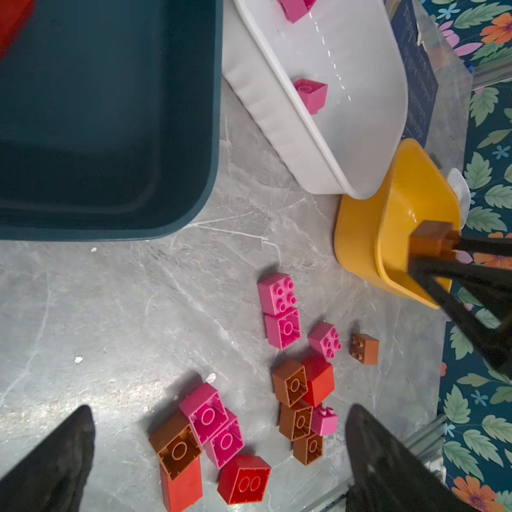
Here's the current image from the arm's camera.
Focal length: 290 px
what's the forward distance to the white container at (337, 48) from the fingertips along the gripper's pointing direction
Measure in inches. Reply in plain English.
The approach-axis offset between the TCP and the white container at (337, 48) is 12.8 inches.
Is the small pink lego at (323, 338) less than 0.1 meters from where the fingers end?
no
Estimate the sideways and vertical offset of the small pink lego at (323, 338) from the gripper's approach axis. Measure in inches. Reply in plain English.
To line the gripper up with the small pink lego at (323, 338) in its own frame, it should move 4.5 inches right and 5.7 inches down.
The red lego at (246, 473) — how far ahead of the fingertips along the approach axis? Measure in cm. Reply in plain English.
Projected onto the approach axis, the distance from the fingertips to the red lego at (246, 473) comes to 9.8 centimeters.
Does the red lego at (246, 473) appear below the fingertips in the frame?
Yes.
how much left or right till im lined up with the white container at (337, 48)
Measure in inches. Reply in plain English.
I need to move sideways to line up with the white container at (337, 48), and the move is 4.9 inches right.
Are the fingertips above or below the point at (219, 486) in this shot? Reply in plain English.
The fingertips appear above the point at (219, 486) in the shot.
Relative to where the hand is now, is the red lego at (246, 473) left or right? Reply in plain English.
To line up with the red lego at (246, 473), the gripper must shift right.
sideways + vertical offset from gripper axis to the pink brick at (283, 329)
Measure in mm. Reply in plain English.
To line the gripper up with the pink brick at (283, 329) in its own frame, it should move 58 millimeters right and 106 millimeters down.
